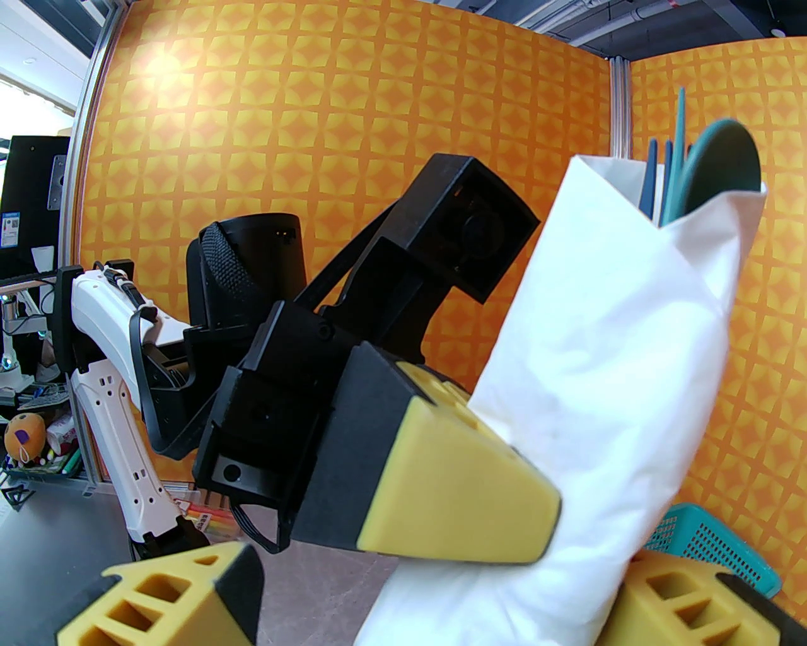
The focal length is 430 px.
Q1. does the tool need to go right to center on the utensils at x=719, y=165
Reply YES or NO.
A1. YES

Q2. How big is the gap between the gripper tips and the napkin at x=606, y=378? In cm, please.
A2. 5.8cm

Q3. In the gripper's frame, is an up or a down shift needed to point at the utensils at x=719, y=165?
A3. up

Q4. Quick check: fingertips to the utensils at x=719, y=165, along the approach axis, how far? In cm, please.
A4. 1.5cm

